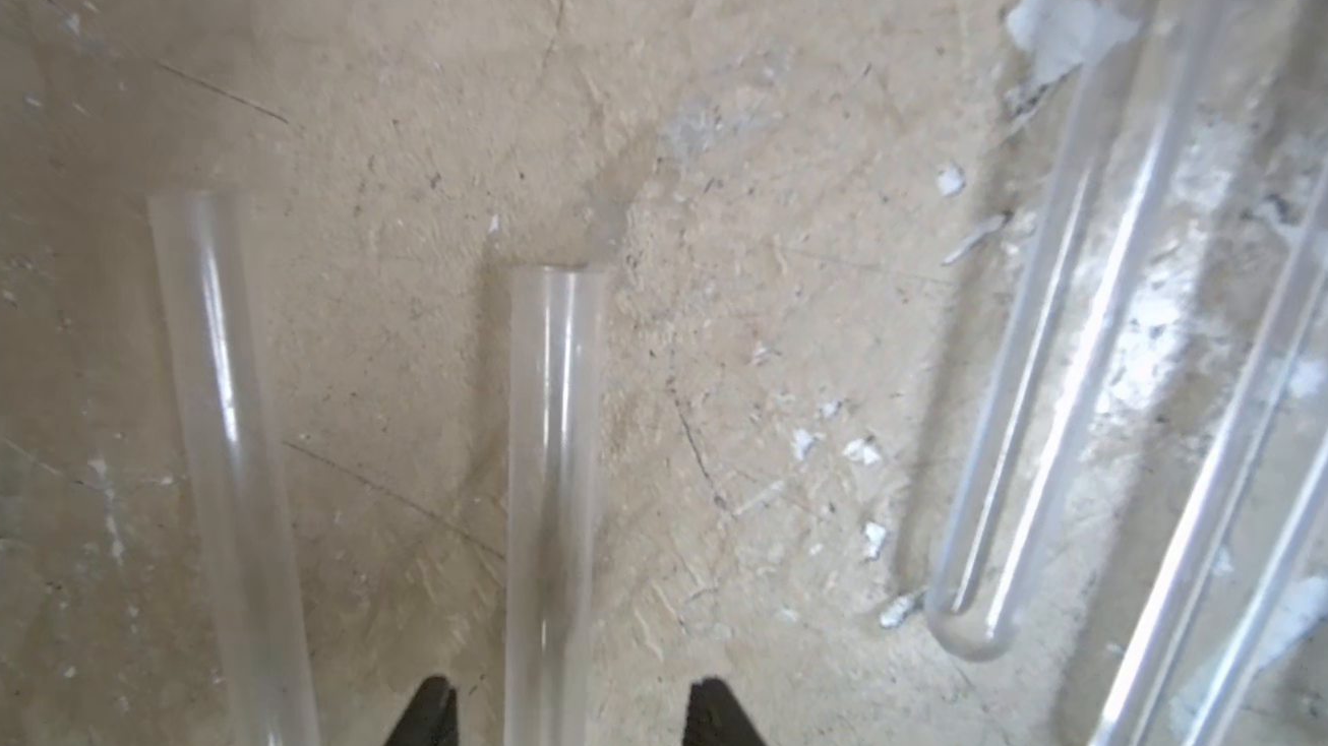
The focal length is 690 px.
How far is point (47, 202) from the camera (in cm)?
12.7
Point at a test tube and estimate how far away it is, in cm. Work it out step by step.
Pixel: (558, 298)
Endpoints: (507, 609), (589, 610)
Apparent size = sqrt((589 - 507)^2 + (610 - 609)^2) = 82 px
True size: about 1.5 cm
Distance = focal length * true size / apparent size = 690 * 1.5 / 82 = 12.6 cm
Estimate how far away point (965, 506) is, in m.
0.116
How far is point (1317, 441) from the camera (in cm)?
10.9
